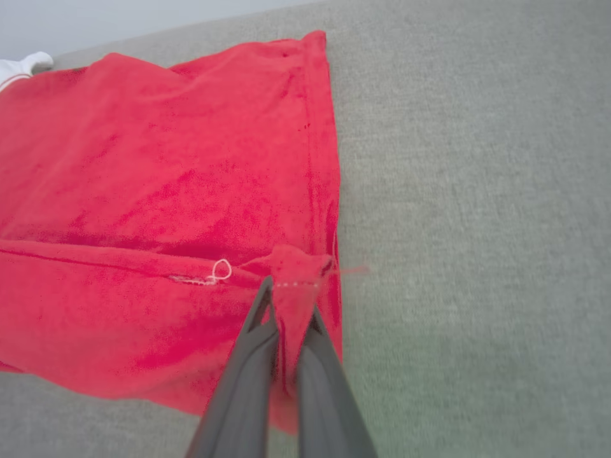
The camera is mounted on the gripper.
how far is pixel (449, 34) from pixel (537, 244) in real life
~17.3 cm.
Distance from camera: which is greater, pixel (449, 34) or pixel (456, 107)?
Pixel (449, 34).
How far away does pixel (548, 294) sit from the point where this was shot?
~16.2 cm.
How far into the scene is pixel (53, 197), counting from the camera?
~19.6 cm.
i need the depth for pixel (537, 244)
~17.2 cm.
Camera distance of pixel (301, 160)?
~19.7 cm.
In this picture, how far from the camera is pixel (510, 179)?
~18.9 cm.
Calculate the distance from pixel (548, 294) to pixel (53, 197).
~29.5 cm.
